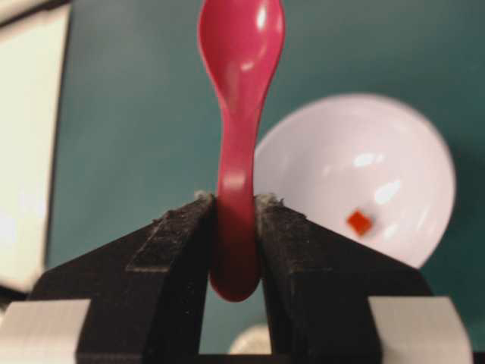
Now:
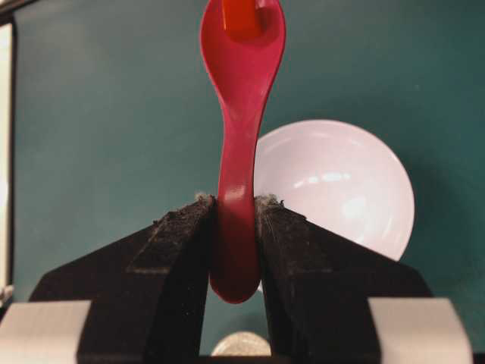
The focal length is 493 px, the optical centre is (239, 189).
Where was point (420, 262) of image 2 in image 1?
[460, 258]
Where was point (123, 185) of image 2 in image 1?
[154, 171]
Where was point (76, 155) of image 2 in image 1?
[113, 142]
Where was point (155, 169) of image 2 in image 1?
[186, 156]
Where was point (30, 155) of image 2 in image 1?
[72, 142]
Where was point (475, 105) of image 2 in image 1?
out of view
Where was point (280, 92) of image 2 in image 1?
[318, 77]
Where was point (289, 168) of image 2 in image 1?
[318, 153]
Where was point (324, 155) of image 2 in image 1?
[356, 138]
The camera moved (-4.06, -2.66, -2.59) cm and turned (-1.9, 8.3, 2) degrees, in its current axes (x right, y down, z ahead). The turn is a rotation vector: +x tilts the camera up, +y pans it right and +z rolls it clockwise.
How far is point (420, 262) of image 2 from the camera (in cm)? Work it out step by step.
Same point in image 1: (460, 258)
Lens distortion: small
Without the rotation = (460, 258) rotated by (1.9, -8.3, -2) degrees = (380, 232)
Parallax in x = 380 - 420 = -40 px
Pixels from centre = 380 - 239 = 141 px
Depth = (focal length · move right - pixels from centre · move ahead) / parallax = (493 · (-4.06) - 141 · (-2.59)) / (-40) = (-2001.58 - (-365.19)) / (-40) = -1636.39 / (-40) = 40.9 cm
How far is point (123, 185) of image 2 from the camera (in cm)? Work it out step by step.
Same point in image 1: (154, 171)
Lens distortion: small
Without the rotation = (154, 171) rotated by (1.9, -8.3, -2) degrees = (77, 158)
Parallax in x = 77 - 123 = -46 px
Pixels from centre = 77 - 239 = -162 px
Depth = (focal length · move right - pixels from centre · move ahead) / parallax = (493 · (-4.06) - (-162) · (-2.59)) / (-46) = (-2001.58 - 419.58) / (-46) = -2421.16 / (-46) = 52.6 cm
